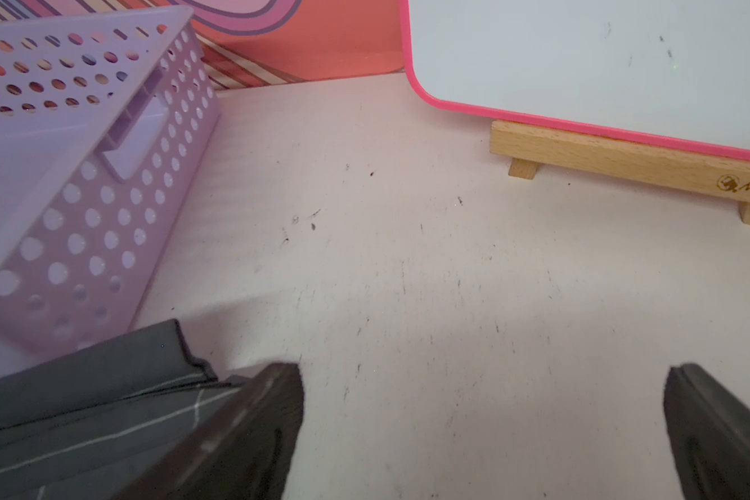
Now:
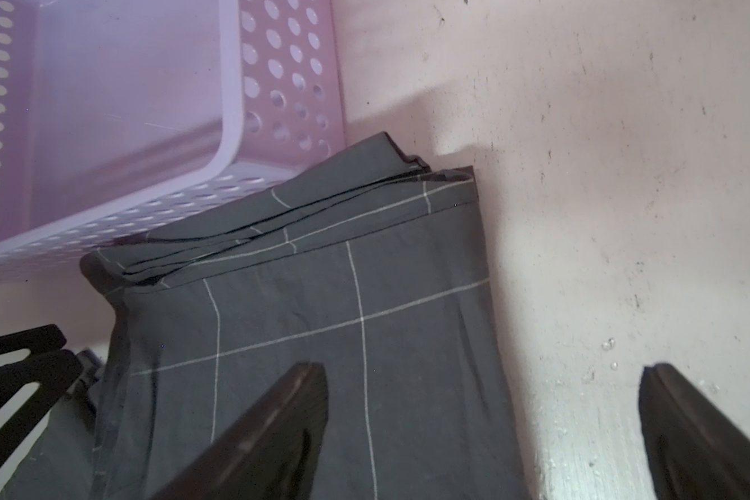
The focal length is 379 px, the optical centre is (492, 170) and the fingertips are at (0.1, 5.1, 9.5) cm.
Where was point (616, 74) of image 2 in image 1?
[430, 295]
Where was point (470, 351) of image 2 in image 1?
out of view
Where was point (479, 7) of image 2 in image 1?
[323, 233]
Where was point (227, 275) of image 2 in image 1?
out of view
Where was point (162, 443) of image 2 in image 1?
out of view
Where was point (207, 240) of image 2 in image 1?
out of view
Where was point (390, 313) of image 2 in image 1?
out of view
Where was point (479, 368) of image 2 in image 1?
out of view
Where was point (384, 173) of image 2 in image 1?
[151, 382]
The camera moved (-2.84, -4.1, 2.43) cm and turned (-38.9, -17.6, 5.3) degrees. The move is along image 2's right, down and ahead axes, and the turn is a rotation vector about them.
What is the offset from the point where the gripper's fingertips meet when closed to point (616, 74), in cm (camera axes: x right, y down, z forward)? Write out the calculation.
Match in image 1: (430, 295)
Lens distortion: small
Without the rotation = (430, 295) rotated by (38.9, 17.6, -5.3) degrees = (551, 25)
Parallax in x = 551 - 616 = -65 px
Pixels from centre = 551 - 492 = 59 px
Depth = (focal length × move right - pixels from centre × move ahead) / parallax = (379 × (-2.84) - 59 × 2.43) / (-65) = (-1076.36 - 143.37) / (-65) = -1219.73 / (-65) = 18.8 cm
Right of the camera ≈ 6.2 cm
Down from the camera ≈ -4.5 cm
Offset = (right, down, depth) - fingertips = (6.2, -4.5, 18.8) - (0.1, 5.1, 9.5) = (6.1, -9.6, 9.3) cm
Between the fingers? no
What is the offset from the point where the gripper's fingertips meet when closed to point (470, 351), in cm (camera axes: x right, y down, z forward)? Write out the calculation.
Match in image 1: out of view, so can't triangulate
Depth ≈ 17.5 cm
Right of the camera ≈ -1.0 cm
Down from the camera ≈ 7.8 cm
Offset = (right, down, depth) - fingertips = (-1.0, 7.8, 17.5) - (0.1, 5.1, 9.5) = (-1.1, 2.7, 8.0) cm
Between the fingers? no
